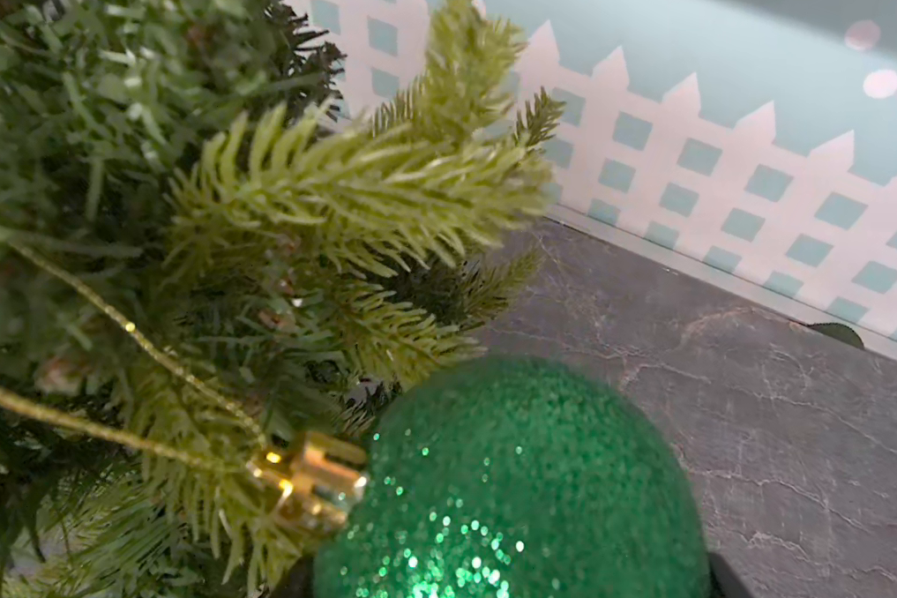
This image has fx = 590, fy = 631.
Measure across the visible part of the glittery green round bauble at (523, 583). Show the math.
Physical size ≈ 5.6 cm
Opposite edges: (315, 583), (708, 583)
Apparent size = 708 − 315 = 393 px
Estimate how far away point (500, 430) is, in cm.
8.4
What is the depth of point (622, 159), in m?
0.540
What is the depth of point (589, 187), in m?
0.578
